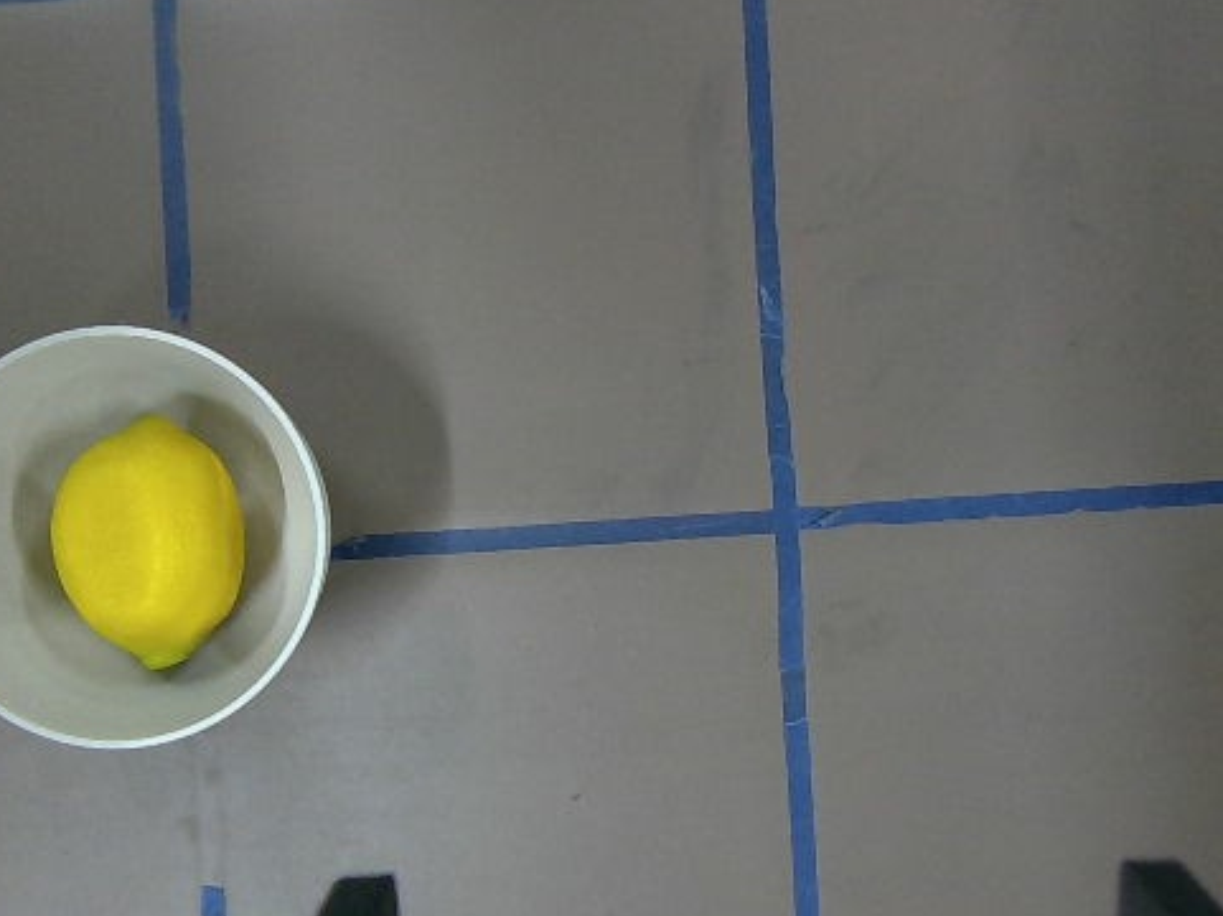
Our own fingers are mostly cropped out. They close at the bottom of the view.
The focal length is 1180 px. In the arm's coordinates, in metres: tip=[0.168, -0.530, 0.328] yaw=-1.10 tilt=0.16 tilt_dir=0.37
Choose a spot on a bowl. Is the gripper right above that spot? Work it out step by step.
Bowl: at (6, 632)
Spot straight below the gripper: (685, 647)
Offset right in the image ≈ -0.257 m
Offset up in the image ≈ 0.018 m
Image right, in the arm's axes = (cos(yaw), sin(yaw)) = (cos(-1.10), sin(-1.10)) = (0.454, -0.891)
Image up, in the arm's axes = (-sin(yaw), cos(yaw)) = (0.891, 0.454)
Move = offset right × image right + offset up × image up = -0.257 × (0.454, -0.891) + 0.018 × (0.891, 0.454) = (-0.101, 0.237) m
Goal = tip + move = (0.168, -0.530) + (-0.101, 0.237) = (0.067, -0.293) m
Distance to move = √((-0.101)² + 0.237²) = 0.258 m
Lined up (within 0.02 m)? 0.258 ≥ 0.02, so no
